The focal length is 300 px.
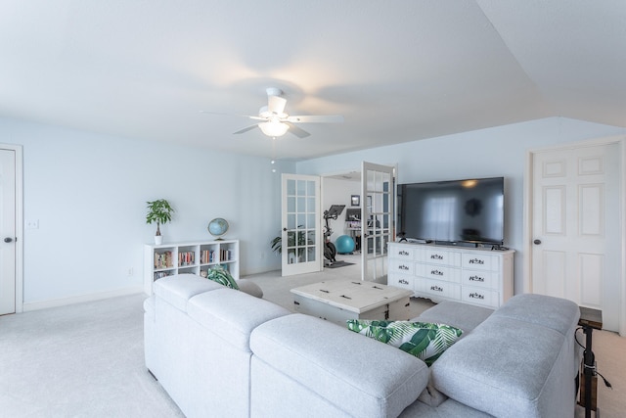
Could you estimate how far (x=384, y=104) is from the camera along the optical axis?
294 centimetres

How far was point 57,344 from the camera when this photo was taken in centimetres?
274

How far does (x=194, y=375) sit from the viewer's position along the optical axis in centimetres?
163

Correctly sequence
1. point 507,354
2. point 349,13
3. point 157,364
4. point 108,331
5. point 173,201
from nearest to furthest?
point 507,354, point 349,13, point 157,364, point 108,331, point 173,201

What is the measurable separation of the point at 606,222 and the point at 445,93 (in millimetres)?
2207

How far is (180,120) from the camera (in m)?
3.50

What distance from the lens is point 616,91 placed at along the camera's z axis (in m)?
2.08

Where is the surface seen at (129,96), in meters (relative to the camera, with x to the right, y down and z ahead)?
(-1.65, -1.01, 2.74)

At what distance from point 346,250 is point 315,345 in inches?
271

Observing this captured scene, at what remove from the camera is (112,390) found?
2.05 metres

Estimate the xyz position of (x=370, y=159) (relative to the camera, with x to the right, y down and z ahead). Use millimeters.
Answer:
(982, -856, 5219)

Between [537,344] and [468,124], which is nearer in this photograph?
[537,344]

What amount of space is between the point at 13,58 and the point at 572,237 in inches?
204

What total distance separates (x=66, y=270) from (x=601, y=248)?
6.20 metres

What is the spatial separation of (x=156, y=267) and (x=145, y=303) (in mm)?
2397

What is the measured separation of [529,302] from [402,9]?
1.71m

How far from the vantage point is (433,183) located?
4.12 metres

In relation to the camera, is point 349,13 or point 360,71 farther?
point 360,71

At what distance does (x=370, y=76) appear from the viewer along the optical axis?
7.61 ft

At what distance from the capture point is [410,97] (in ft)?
9.05

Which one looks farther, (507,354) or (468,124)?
(468,124)

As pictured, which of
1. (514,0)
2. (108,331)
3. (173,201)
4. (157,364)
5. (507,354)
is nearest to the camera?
(507,354)

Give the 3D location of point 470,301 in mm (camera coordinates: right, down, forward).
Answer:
(1892, 1101, 3641)
